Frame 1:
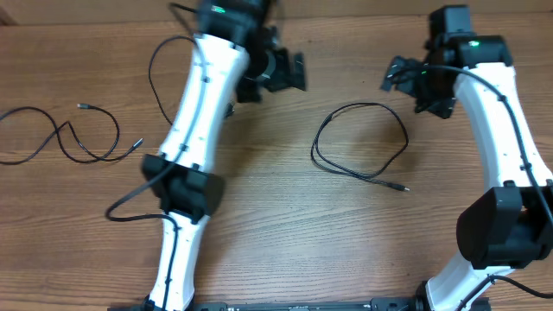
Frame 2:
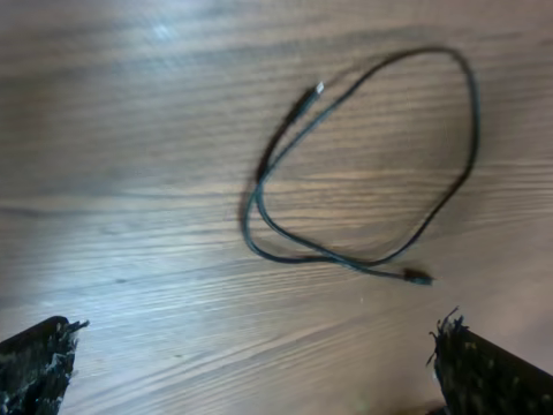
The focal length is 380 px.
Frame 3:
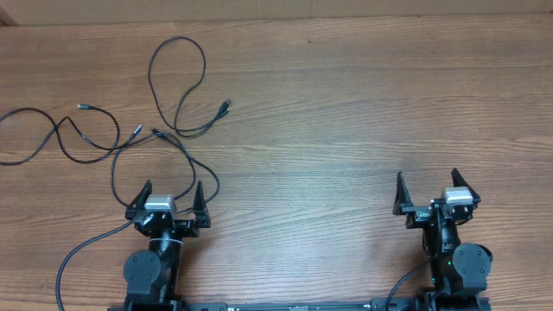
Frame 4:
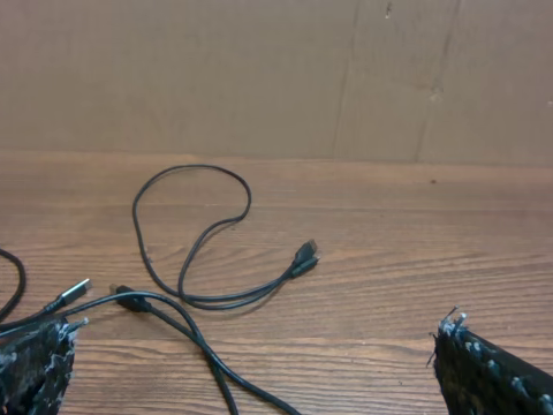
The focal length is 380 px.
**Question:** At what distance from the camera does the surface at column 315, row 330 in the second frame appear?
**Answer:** approximately 0.385 m

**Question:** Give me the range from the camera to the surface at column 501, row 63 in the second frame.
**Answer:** approximately 0.344 m

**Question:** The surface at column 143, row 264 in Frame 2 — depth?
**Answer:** approximately 0.283 m

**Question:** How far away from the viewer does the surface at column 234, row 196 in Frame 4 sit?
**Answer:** approximately 0.499 m

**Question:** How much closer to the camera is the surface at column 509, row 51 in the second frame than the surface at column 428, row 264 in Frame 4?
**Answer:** 0.062 m

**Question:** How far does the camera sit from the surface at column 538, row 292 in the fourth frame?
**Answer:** approximately 0.379 m

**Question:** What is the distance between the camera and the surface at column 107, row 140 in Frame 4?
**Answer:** approximately 0.594 m

